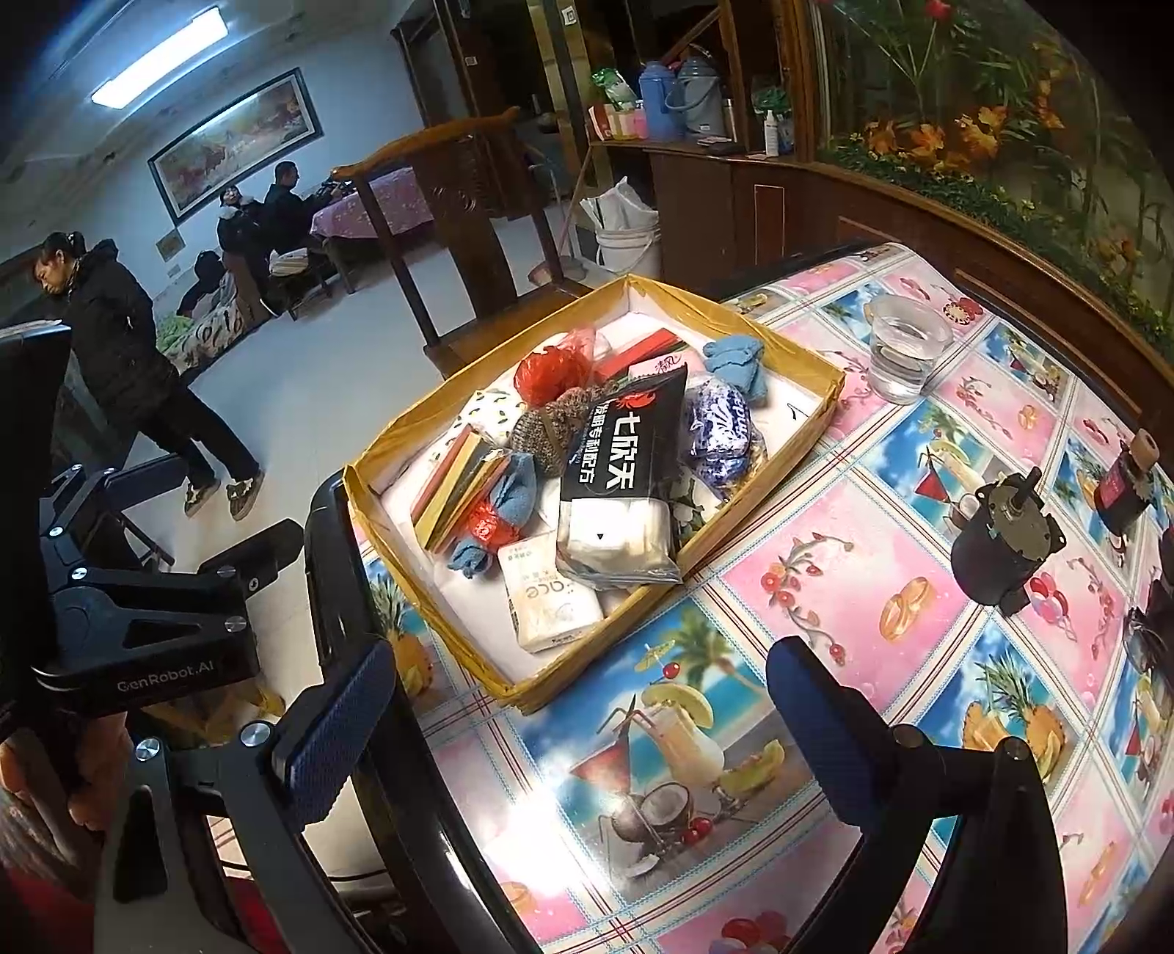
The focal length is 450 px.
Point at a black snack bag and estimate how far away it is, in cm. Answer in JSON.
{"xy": [630, 456], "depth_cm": 22.2}
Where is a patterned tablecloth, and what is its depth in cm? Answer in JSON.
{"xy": [843, 587], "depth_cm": 23.7}
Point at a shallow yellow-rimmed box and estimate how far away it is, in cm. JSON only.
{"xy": [730, 516], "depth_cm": 24.6}
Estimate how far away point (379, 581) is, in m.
0.305
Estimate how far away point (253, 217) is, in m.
2.460
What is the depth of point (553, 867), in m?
0.175
